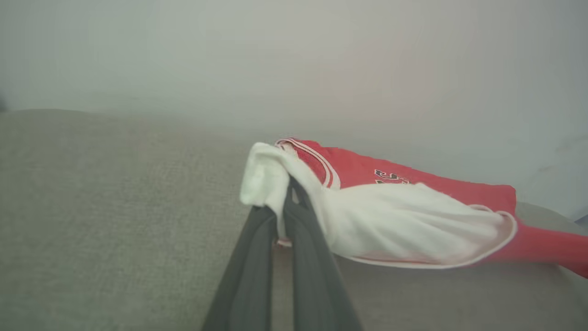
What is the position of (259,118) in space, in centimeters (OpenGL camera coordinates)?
(-7.5, 8.7, -50.2)

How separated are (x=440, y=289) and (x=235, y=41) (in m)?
0.46

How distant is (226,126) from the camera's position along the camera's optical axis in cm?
52.1

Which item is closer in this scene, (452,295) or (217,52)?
(452,295)

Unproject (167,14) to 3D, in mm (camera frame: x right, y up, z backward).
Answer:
(-218, 251, -385)

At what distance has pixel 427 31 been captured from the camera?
37.6cm

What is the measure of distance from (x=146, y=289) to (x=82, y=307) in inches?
1.45

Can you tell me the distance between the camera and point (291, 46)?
405 millimetres

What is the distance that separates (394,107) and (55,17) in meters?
0.68

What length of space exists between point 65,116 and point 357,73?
45.2 cm

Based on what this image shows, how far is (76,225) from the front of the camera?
173mm

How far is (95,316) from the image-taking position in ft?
0.44

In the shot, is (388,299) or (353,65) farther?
(353,65)

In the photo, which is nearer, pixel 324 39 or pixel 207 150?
pixel 207 150

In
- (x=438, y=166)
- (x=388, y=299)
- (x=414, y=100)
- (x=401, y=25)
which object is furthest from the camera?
(x=438, y=166)

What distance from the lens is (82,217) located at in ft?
0.59

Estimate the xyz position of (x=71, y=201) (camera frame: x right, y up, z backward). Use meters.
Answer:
(-0.191, -0.038, -0.188)

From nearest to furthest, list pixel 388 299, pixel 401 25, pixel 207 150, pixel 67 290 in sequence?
pixel 67 290 → pixel 388 299 → pixel 207 150 → pixel 401 25

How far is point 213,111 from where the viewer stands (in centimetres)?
50.0

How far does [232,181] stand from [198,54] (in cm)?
30.0

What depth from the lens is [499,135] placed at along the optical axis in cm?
49.0

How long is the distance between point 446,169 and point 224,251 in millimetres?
573

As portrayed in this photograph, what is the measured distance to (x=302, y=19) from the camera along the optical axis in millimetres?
378
